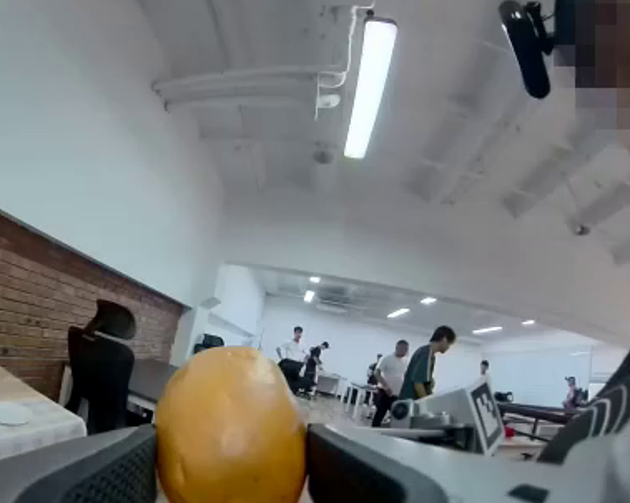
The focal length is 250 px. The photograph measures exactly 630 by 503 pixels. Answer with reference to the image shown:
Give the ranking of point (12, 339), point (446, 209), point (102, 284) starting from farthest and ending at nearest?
point (446, 209) > point (102, 284) > point (12, 339)

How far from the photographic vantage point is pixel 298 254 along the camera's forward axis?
315.9 cm

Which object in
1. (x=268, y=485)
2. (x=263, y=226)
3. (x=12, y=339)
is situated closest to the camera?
(x=268, y=485)

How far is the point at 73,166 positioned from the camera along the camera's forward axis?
93.3 centimetres

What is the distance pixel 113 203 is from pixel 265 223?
2.10 meters

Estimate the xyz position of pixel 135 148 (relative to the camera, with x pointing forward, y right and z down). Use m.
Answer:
(1.445, -1.179, -0.791)

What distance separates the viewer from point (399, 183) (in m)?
3.35

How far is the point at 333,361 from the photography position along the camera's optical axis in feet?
18.73

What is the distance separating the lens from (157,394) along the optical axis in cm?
102.0

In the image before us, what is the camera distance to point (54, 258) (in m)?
0.92

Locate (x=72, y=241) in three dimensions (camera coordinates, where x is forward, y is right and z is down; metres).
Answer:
(0.954, -1.266, -0.122)

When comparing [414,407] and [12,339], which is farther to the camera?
[12,339]

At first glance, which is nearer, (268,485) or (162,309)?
(268,485)

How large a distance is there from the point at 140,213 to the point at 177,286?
94.8 cm

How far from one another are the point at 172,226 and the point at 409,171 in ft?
8.90

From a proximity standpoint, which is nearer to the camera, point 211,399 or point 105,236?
point 211,399

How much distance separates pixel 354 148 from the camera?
7.503ft

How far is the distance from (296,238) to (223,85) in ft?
6.42

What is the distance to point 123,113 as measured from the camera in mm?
1273

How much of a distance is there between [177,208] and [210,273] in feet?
3.35

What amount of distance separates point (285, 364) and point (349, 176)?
93.79 inches

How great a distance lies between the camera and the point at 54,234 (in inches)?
32.76

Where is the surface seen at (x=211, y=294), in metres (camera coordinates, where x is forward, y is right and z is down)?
(2.779, -1.209, 0.496)
